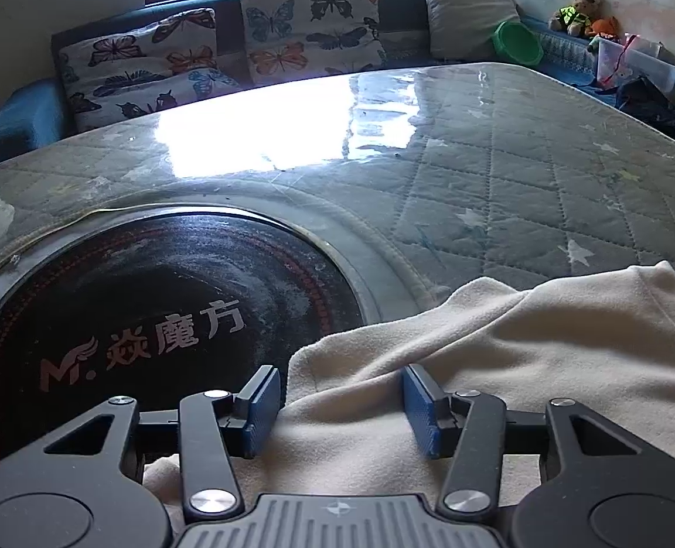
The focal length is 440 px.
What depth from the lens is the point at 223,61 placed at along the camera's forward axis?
4.956 ft

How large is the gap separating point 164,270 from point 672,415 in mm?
264

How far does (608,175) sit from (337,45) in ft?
5.070

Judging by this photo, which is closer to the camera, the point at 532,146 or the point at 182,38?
the point at 532,146

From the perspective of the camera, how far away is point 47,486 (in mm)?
55

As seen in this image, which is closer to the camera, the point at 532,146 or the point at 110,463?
the point at 110,463

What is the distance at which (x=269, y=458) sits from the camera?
13.0cm

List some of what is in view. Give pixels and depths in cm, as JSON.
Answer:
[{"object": "shelf toys", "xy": [581, 14], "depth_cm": 167.4}, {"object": "folded garment", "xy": [543, 364], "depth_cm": 15.3}, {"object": "black round hob", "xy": [133, 323], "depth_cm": 20.9}]

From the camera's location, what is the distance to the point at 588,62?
163.8cm

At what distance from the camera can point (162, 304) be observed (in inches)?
8.66

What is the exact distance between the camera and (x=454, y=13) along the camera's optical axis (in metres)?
1.725

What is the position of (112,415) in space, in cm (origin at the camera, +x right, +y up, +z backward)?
(-5.0, -3.2, -8.4)

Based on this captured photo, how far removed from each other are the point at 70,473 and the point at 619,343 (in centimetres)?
19.7

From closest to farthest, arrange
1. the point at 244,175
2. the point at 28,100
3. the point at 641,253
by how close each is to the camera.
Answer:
the point at 641,253 < the point at 244,175 < the point at 28,100

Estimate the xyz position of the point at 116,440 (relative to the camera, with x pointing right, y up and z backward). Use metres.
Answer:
(-0.044, -0.033, -0.074)

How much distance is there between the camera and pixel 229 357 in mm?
196

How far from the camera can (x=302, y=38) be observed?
60.64 inches

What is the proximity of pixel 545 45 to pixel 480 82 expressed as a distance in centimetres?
182.4
